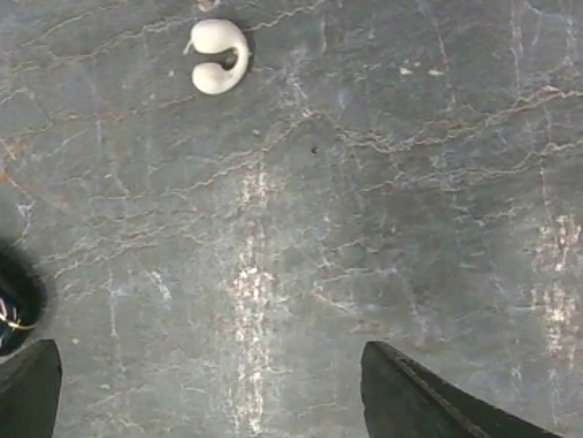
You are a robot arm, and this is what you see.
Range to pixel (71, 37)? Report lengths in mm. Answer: 275 mm.
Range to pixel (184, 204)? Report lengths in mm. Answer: 270 mm.
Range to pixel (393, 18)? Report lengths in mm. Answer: 240 mm.
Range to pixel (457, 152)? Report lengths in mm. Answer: 239 mm.
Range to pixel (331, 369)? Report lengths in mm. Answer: 261 mm.
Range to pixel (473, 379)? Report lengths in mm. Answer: 247 mm.
